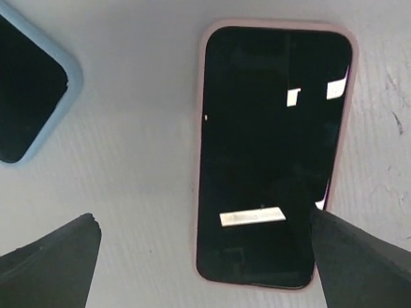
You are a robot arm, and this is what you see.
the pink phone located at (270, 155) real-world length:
0.148 m
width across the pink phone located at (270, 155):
0.071 m
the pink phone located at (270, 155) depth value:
0.193 m
